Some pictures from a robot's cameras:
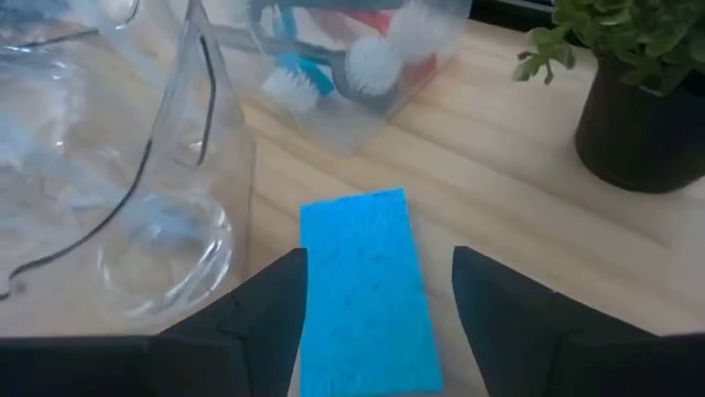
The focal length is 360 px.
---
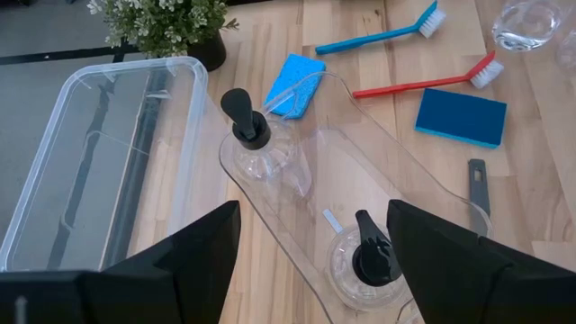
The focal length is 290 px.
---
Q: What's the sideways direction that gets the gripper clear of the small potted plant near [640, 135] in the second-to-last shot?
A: left
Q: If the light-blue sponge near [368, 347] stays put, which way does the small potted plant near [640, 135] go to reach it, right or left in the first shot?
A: left
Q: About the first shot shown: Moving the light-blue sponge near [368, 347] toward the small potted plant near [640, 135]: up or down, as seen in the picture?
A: up
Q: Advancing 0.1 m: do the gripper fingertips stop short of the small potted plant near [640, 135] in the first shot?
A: No.
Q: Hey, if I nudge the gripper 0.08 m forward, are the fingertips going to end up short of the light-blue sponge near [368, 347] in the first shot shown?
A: No.
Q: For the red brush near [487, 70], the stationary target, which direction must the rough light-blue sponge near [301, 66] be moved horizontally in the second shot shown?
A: right
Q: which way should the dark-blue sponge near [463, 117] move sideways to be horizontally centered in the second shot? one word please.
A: left
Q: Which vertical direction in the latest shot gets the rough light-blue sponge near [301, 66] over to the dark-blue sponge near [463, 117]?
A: down
